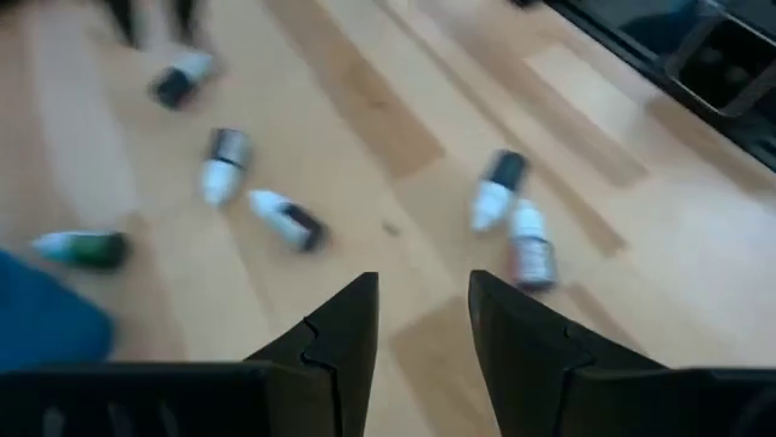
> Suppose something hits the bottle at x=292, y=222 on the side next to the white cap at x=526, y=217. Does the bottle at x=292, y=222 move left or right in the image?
Left
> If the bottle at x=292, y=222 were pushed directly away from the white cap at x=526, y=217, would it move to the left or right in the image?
Left
